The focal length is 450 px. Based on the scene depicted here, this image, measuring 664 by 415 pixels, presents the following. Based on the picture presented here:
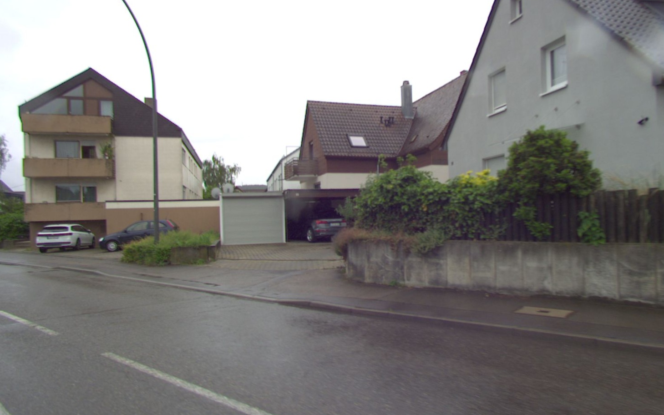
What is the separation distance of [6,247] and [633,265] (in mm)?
35013

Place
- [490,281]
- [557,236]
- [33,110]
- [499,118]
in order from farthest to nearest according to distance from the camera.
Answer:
1. [33,110]
2. [499,118]
3. [490,281]
4. [557,236]

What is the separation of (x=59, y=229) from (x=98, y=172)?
565 cm

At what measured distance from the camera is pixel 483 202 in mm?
8226

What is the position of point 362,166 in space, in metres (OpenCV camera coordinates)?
(1.88, -2.35, 26.86)

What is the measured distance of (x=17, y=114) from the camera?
29.9 m

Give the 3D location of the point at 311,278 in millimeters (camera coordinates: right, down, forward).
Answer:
(-447, 1630, 10712)

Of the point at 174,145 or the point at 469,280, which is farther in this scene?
the point at 174,145

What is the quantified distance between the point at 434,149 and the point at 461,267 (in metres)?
15.8

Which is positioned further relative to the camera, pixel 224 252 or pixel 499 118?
pixel 224 252

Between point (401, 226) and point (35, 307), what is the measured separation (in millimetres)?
7065

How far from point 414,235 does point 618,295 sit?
3.68m

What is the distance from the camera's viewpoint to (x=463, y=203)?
839 centimetres

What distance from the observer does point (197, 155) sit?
44.8 m

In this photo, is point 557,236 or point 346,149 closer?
point 557,236

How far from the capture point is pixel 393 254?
9.49 metres

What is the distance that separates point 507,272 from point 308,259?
24.8 ft

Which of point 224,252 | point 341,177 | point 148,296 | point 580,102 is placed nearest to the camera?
point 580,102

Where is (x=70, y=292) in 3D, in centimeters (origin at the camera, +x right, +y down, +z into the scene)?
(-573, 182, 1040)

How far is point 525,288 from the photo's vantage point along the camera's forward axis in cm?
763

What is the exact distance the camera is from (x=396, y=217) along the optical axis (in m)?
10.0

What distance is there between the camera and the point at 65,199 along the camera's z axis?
1202 inches

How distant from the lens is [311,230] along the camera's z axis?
21.7 metres
